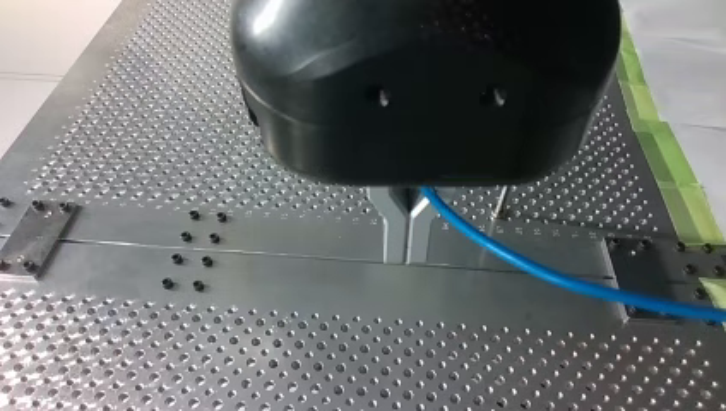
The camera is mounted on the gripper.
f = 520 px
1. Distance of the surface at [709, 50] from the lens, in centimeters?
84.0
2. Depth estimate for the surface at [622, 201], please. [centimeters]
60.4
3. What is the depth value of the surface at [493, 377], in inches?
18.1
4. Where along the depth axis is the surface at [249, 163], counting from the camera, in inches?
24.9
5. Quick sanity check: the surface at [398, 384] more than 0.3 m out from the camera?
yes
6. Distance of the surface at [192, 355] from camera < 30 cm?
no
